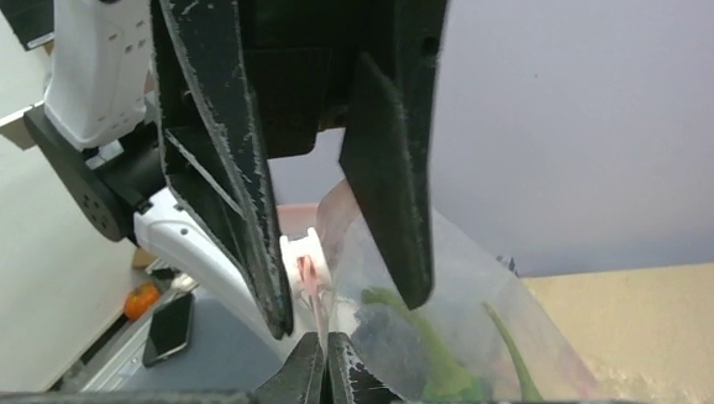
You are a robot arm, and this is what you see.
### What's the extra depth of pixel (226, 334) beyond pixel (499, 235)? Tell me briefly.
Looks like 11 cm.

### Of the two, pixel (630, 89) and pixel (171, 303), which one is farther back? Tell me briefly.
pixel (171, 303)

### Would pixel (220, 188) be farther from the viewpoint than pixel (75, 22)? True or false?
False

